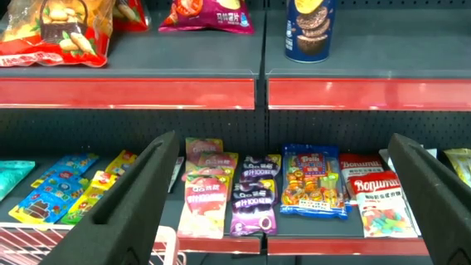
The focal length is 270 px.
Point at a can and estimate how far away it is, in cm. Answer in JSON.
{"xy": [310, 12], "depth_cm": 33.5}
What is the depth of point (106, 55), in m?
0.40
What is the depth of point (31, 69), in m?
0.38
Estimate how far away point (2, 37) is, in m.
0.38
